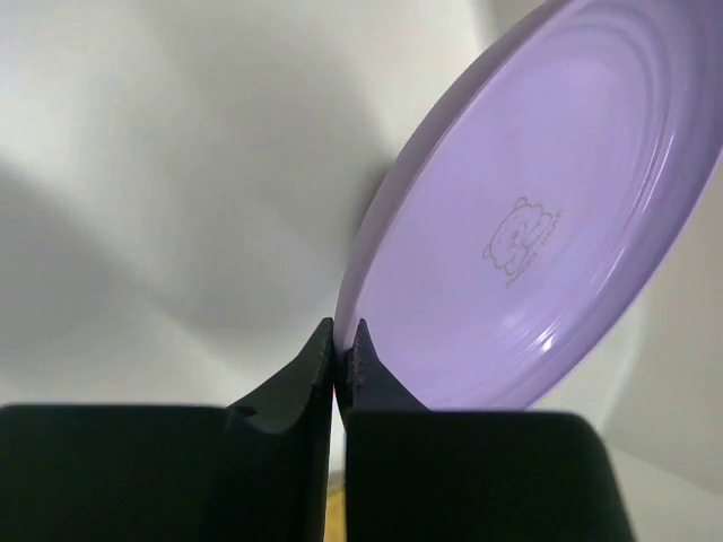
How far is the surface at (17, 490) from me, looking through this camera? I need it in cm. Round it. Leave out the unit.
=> 3
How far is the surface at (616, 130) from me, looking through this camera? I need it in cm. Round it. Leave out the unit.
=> 17
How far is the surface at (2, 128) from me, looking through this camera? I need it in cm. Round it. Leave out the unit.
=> 20
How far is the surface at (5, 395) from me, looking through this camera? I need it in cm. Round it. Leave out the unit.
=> 22
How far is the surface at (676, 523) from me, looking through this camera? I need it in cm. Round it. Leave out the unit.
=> 85
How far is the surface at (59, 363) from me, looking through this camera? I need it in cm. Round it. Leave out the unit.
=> 23
